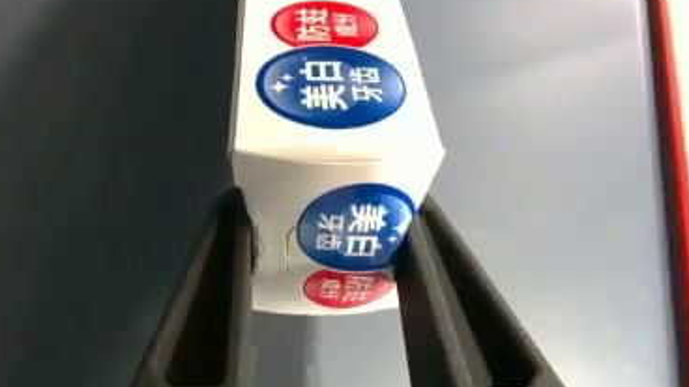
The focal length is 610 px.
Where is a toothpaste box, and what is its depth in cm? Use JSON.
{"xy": [337, 150], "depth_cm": 9.8}
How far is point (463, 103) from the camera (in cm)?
22.2
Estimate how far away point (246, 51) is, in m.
0.116
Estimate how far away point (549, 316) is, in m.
0.171
